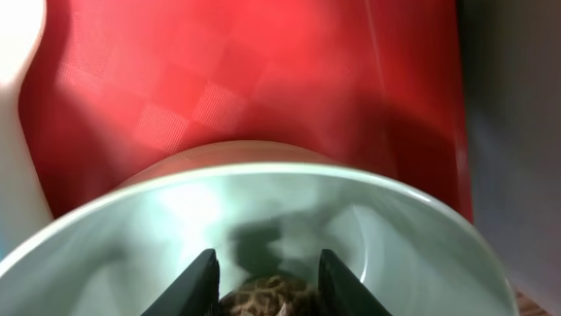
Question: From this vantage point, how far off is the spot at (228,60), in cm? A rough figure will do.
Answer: 9 cm.

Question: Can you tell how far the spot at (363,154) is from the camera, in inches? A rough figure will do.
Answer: 4 in.

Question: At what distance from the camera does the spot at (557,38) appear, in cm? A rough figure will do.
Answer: 7 cm.

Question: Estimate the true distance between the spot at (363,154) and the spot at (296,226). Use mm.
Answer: 30 mm.

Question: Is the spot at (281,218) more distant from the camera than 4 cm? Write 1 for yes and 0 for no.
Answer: 1

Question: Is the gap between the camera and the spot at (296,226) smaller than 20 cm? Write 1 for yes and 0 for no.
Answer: 1

